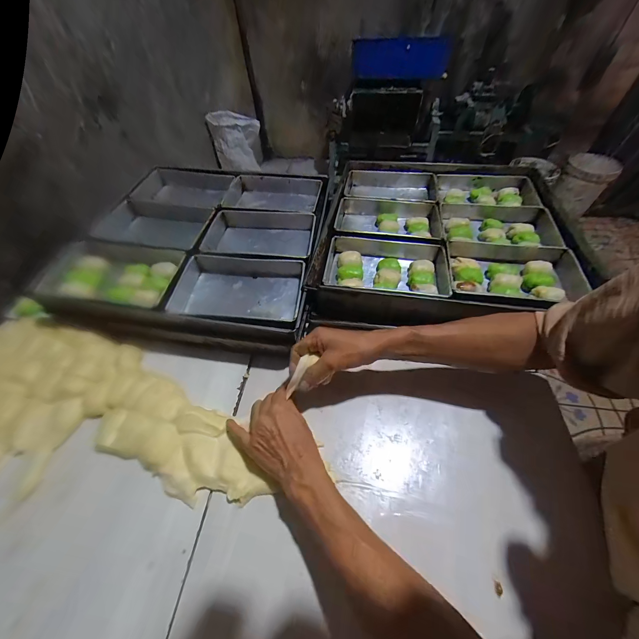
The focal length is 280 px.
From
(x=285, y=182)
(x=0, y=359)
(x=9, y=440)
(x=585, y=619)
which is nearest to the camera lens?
(x=585, y=619)

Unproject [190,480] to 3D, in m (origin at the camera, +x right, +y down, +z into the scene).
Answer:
(-0.171, 0.214, 0.371)

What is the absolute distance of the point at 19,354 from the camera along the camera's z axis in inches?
18.29

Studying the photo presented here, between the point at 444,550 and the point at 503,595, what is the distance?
0.219 feet

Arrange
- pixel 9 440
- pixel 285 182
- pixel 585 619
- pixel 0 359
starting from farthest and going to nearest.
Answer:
pixel 285 182 > pixel 0 359 > pixel 9 440 > pixel 585 619

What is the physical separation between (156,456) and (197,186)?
63.9 centimetres

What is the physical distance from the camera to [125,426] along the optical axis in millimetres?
402

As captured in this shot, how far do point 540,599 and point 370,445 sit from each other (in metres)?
0.232

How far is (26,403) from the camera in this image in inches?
16.61

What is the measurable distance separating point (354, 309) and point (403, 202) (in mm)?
339

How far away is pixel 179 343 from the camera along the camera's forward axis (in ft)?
1.568

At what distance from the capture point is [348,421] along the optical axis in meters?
0.427

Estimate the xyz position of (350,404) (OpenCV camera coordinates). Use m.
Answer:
(0.050, 0.135, 0.442)

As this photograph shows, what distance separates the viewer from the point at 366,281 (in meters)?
0.533

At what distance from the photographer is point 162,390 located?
0.437m

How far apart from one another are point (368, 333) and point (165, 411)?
32.1 centimetres

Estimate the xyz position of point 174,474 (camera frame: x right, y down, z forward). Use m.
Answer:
(-0.193, 0.207, 0.372)

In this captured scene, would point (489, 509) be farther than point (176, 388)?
No

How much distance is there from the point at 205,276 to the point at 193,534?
1.323ft

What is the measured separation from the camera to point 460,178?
69.0 centimetres

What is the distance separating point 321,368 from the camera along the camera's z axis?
1.251 feet

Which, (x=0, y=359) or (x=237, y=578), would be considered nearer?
(x=237, y=578)
